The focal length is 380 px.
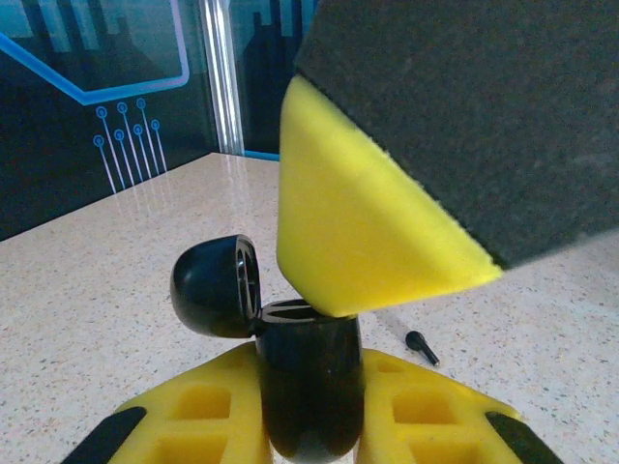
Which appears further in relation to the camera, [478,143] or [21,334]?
[21,334]

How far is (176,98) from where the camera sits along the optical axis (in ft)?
2.244

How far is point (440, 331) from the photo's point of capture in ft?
1.027

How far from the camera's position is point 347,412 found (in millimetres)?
63

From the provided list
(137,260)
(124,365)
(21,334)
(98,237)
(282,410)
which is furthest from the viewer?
(98,237)

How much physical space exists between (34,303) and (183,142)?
1.402ft

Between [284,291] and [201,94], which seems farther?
[201,94]

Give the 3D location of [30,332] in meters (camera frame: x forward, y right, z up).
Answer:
(0.328, -0.246, -0.089)

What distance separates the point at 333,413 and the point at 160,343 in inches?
11.29

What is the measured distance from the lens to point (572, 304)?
33.5cm

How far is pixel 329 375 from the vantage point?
6.2cm

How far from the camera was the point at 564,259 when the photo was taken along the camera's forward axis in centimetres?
39.6

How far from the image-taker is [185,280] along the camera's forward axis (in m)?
0.068

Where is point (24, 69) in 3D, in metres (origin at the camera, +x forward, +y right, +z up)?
(0.470, -0.359, 0.205)

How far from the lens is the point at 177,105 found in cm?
69.0

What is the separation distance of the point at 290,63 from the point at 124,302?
0.517 metres

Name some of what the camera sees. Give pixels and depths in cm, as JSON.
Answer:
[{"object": "tabletop", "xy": [106, 290], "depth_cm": 37.8}]

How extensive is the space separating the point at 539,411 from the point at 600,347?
91 millimetres
